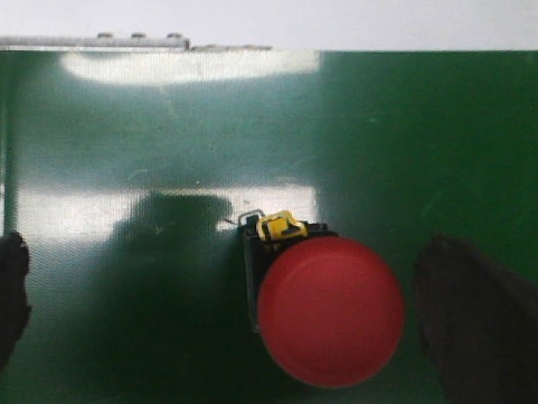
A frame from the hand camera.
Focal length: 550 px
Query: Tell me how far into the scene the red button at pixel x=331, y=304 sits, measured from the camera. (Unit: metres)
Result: Looks like 0.136 m.
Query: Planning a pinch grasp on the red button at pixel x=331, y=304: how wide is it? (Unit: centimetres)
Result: About 3.7 cm.
